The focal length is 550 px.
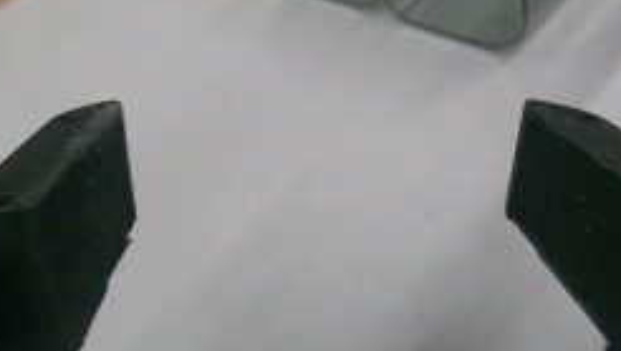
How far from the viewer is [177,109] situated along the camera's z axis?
0.223m

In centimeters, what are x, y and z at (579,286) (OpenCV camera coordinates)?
(4.4, 1.8, 9.2)

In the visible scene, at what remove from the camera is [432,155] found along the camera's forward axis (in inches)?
6.60

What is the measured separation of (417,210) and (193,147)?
3.61 inches

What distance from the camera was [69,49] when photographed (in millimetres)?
285

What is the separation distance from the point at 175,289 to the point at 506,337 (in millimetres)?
97

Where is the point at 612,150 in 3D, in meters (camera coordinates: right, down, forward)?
(0.048, -0.004, 0.088)

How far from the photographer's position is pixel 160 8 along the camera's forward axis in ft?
0.908

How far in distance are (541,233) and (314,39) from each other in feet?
0.464

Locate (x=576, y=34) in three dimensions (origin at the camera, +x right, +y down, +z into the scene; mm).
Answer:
(85, -45, 176)

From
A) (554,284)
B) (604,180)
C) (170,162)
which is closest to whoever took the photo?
(604,180)

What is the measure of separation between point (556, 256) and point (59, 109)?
0.230m

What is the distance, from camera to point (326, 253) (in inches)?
6.30

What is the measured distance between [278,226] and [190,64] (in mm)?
102

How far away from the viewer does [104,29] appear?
0.935ft

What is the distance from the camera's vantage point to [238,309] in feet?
0.522

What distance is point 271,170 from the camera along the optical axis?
0.611ft

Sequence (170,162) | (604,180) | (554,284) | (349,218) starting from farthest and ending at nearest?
(170,162) > (349,218) > (554,284) > (604,180)

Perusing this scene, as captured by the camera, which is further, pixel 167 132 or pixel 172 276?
pixel 167 132

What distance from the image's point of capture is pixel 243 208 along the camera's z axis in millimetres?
181

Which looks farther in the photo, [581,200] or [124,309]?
[124,309]

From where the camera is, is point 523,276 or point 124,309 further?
point 124,309

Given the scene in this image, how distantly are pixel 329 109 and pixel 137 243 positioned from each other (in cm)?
8.1
